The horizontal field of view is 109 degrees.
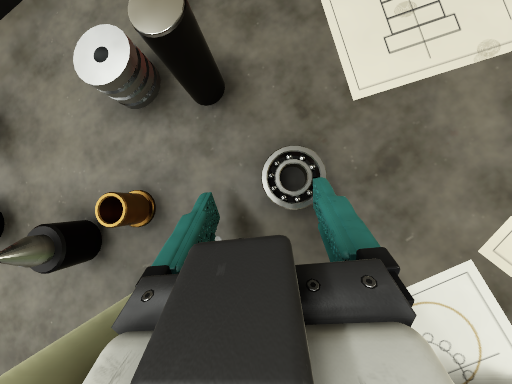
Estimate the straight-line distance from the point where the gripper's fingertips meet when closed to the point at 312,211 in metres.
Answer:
0.061

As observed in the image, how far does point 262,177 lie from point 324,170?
0.058 m

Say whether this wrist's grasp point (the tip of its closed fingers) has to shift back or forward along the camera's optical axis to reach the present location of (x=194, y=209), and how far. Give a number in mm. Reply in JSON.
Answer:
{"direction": "back", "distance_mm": 22}

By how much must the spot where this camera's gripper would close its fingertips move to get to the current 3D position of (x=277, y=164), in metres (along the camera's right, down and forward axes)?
(0.015, -0.033, 0.024)

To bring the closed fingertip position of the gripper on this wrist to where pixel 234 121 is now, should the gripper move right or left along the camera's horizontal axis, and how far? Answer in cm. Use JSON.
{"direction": "left", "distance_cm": 2.9}

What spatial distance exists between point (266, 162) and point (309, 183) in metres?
0.045

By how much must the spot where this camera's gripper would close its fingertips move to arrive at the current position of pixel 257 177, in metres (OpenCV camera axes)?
(-0.004, -0.022, 0.038)

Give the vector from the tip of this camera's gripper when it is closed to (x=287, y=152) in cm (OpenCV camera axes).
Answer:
(2.4, -4.4, 2.0)

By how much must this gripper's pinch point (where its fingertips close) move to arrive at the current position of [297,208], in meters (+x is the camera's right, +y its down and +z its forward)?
(0.033, 0.009, 0.015)

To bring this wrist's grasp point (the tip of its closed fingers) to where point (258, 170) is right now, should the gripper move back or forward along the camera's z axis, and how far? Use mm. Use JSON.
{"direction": "forward", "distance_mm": 38}

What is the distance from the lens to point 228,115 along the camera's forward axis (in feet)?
0.667

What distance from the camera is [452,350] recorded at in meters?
0.167

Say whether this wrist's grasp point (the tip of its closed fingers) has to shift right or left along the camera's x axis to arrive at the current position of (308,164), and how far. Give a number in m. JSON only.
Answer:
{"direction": "right", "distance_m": 0.048}

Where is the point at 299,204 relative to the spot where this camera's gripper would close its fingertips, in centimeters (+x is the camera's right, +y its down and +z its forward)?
(3.5, 0.6, 1.5)

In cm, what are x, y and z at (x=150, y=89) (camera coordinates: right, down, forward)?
(-11.8, -11.5, 20.7)

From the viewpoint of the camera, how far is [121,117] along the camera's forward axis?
0.719 ft

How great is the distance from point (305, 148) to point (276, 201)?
5.7 centimetres

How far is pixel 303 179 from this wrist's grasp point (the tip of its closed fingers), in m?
0.057

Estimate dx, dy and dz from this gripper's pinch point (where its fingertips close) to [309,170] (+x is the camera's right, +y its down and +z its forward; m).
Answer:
(0.044, -0.026, 0.015)

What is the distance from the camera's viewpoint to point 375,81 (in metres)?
0.186
